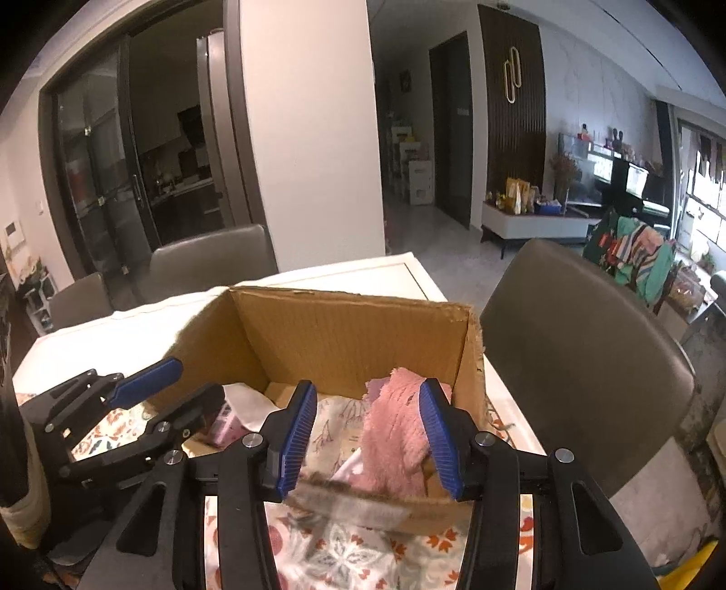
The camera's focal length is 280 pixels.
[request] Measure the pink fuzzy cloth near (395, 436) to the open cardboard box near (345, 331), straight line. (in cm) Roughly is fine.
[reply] 10
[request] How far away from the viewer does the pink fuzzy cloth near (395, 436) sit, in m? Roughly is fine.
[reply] 0.21
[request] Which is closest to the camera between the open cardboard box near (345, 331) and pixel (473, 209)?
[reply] open cardboard box near (345, 331)
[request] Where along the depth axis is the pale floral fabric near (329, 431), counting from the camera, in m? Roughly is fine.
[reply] 0.21
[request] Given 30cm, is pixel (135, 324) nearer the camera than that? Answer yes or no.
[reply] no
